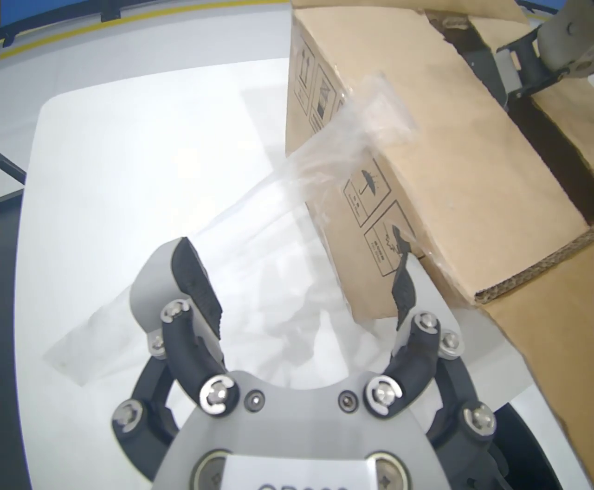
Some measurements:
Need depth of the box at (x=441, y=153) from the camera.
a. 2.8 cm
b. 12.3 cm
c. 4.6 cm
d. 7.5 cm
b. 12.3 cm
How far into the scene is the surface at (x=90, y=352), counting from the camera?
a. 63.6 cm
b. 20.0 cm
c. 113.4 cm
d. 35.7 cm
b. 20.0 cm
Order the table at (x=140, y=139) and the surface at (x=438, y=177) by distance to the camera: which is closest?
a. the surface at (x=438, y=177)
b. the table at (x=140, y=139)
a. the surface at (x=438, y=177)
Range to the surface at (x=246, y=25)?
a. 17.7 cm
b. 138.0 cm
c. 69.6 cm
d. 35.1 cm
b. 138.0 cm
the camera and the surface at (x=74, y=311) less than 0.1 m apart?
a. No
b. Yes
a. No
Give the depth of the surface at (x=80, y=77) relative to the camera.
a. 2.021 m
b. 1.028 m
b. 1.028 m
